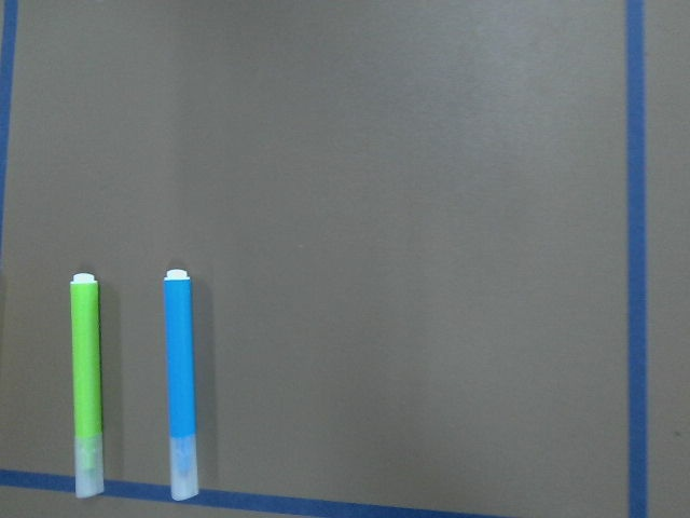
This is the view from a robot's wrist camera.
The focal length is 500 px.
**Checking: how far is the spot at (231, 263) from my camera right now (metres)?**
About 0.308 metres.

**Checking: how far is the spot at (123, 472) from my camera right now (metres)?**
About 0.308 metres.

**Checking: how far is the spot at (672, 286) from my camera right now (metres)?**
About 0.278 metres.

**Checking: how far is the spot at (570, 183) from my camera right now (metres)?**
About 0.288 metres.

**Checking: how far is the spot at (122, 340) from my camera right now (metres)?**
About 0.313 metres.

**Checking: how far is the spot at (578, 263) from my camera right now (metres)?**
About 0.284 metres.

